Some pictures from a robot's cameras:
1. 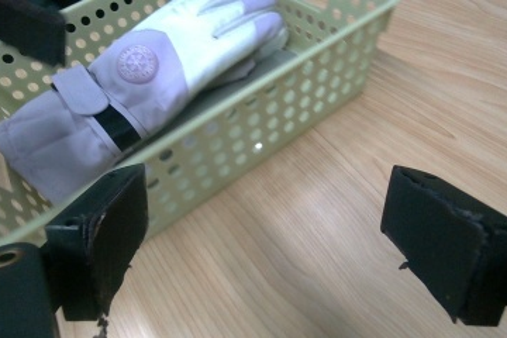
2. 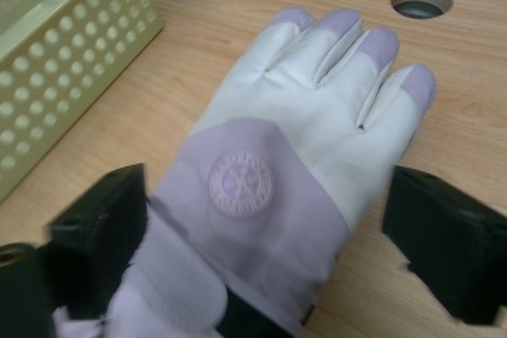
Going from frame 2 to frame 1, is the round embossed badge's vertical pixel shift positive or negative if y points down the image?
negative
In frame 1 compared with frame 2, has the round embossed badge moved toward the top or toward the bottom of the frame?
toward the top
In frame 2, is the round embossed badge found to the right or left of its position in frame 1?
right
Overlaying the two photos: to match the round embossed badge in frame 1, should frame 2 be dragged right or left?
left
